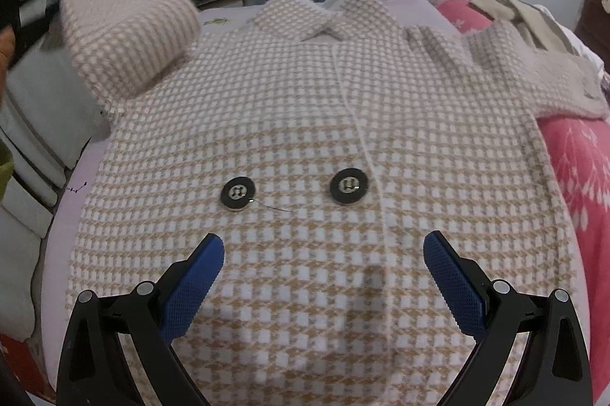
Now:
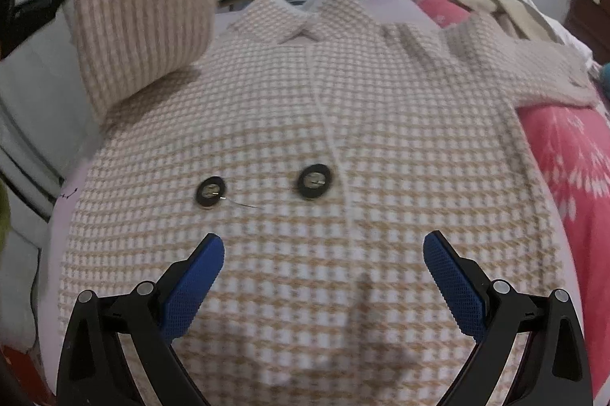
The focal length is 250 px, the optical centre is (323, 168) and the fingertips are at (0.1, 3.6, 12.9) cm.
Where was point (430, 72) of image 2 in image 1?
[454, 78]
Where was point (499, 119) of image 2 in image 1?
[521, 129]
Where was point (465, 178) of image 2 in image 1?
[491, 187]
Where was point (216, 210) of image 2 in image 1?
[244, 213]
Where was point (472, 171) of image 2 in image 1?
[497, 181]
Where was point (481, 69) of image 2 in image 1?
[504, 79]
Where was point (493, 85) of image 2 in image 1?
[516, 95]
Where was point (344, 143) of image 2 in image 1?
[374, 147]
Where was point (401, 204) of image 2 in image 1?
[432, 211]
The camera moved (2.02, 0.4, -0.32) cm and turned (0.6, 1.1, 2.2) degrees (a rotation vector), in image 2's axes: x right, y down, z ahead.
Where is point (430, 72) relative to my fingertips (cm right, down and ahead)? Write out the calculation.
Same point in image 1: (454, 78)
Lens distortion: too large to triangulate
Depth: about 25.2 cm
Right of the camera: about 12.2 cm
Down from the camera: about -11.0 cm
From the fingertips = (right, down, depth) - fingertips = (12.2, -11.0, 25.2) - (0.1, 3.6, 12.9) = (12.1, -14.6, 12.3) cm
Is that point where the fingertips would close? no
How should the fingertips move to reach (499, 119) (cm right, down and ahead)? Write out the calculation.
Same point in image 1: (521, 129)
Lens distortion: too large to triangulate
Depth: about 19.0 cm
Right of the camera: about 16.5 cm
Down from the camera: about -4.6 cm
From the fingertips = (right, down, depth) - fingertips = (16.5, -4.6, 19.0) - (0.1, 3.6, 12.9) = (16.4, -8.2, 6.1) cm
Is that point where the fingertips would close? no
